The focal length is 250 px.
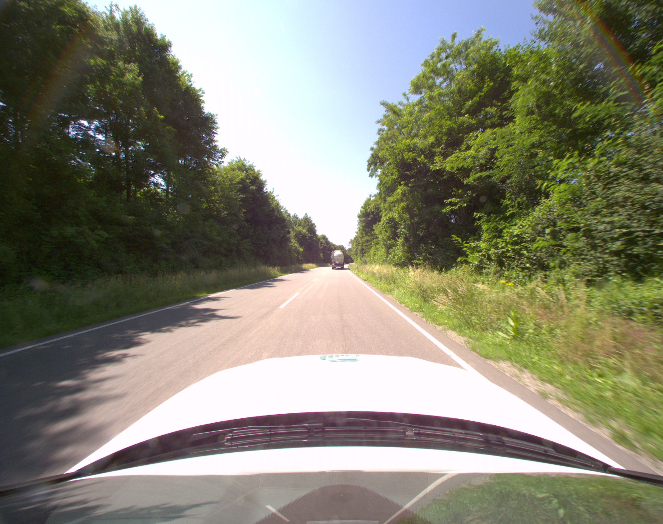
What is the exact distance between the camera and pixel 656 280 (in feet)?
16.4

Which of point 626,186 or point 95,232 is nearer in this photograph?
point 626,186

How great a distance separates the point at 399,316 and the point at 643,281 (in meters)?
5.04

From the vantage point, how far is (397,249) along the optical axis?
26.5 m

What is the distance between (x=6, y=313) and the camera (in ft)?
18.8

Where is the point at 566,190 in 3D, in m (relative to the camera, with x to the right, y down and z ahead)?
(6.37, -1.90, 6.86)

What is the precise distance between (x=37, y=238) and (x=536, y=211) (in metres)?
18.9

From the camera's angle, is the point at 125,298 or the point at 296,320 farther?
the point at 125,298

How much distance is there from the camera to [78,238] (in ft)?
33.0

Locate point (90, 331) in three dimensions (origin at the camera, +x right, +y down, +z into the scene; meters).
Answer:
(-5.55, 1.57, 5.61)

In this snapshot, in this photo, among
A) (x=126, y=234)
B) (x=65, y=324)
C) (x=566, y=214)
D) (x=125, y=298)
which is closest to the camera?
(x=65, y=324)

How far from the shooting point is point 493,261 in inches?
422

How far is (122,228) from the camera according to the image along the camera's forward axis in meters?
12.8

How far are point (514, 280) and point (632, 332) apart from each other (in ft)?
16.4

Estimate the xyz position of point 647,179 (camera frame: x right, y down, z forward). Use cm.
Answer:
(652, -166, 520)

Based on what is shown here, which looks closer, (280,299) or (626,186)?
(626,186)

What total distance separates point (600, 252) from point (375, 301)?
248 inches

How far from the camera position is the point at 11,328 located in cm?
566

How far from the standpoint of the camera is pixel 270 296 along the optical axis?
36.3ft

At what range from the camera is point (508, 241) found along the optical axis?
31.4 feet

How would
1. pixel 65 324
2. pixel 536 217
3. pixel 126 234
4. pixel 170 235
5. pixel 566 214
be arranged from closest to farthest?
pixel 65 324 < pixel 566 214 < pixel 536 217 < pixel 126 234 < pixel 170 235

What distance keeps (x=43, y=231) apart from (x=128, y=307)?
594 centimetres

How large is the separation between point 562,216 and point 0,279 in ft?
56.3
